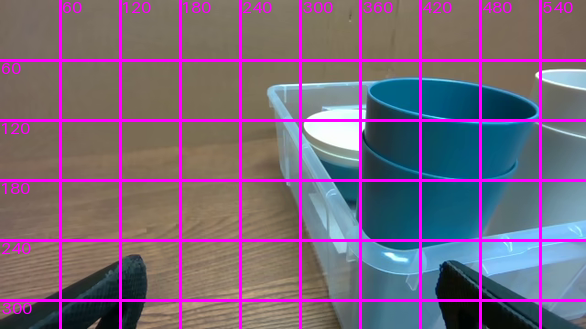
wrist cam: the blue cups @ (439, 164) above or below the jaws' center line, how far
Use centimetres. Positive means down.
-0.7

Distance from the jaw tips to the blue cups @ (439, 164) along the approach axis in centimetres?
6.2

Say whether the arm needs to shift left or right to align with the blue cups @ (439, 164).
right

